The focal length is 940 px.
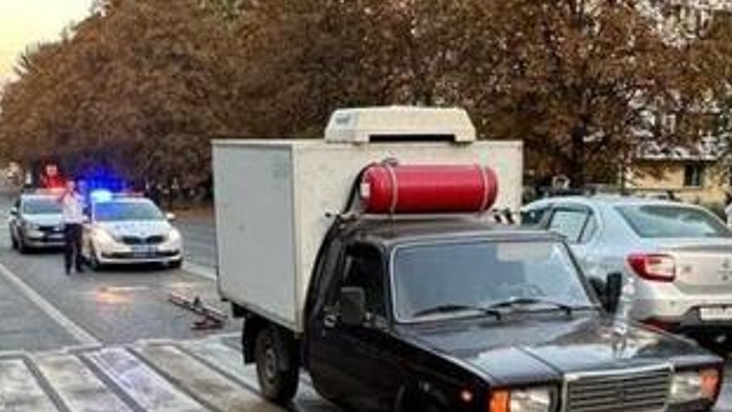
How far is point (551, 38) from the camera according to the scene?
19.2 m

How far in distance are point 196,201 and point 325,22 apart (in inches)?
1298

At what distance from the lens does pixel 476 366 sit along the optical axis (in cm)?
511

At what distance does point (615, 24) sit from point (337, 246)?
517 inches

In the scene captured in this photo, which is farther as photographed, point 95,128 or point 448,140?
point 95,128

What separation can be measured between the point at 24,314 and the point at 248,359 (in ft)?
19.6

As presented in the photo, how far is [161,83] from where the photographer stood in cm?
4736

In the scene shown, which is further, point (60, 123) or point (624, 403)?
point (60, 123)

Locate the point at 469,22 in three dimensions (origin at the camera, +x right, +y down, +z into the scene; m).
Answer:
(2.20, -3.91, 19.95)

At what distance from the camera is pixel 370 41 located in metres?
28.2

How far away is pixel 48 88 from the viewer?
68.0 meters

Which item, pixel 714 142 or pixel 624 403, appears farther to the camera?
pixel 714 142

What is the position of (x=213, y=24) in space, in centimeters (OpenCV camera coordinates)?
(-805, -956, 4961)

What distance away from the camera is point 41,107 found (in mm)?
67253

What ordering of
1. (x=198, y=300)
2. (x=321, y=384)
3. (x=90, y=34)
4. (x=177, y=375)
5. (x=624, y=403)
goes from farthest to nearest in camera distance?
1. (x=90, y=34)
2. (x=198, y=300)
3. (x=177, y=375)
4. (x=321, y=384)
5. (x=624, y=403)

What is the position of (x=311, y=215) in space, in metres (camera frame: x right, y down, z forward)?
(-0.43, 0.07, 7.43)

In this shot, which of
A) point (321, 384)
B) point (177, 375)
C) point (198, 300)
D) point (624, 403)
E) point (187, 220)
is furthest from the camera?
point (187, 220)

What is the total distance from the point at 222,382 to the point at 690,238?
508cm

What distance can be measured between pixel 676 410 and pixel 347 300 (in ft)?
7.01

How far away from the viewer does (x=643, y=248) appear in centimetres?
980

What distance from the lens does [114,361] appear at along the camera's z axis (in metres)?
9.98

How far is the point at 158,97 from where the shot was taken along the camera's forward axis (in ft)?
155

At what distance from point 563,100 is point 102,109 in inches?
1330
